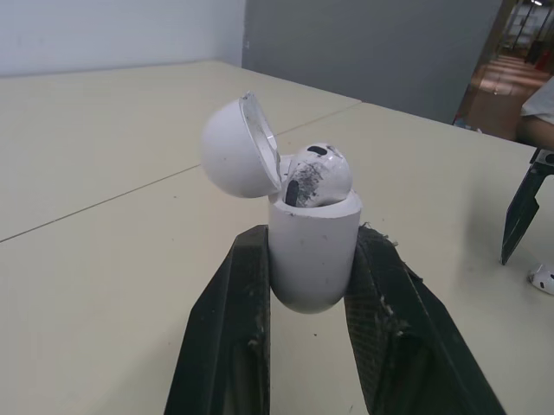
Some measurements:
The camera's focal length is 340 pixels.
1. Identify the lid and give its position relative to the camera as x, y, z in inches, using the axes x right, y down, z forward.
(-0.3, -0.4, 2.6)
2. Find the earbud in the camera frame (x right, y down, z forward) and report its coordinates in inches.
(0.3, -0.3, 2.8)
